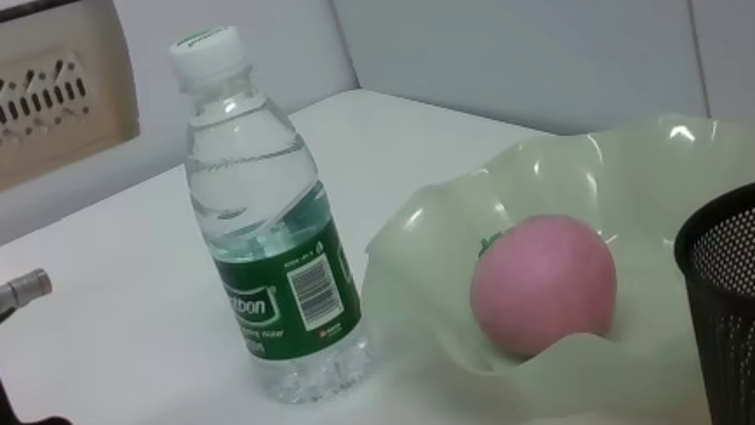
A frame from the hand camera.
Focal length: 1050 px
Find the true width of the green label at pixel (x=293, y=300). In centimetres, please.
5.5 cm wide.
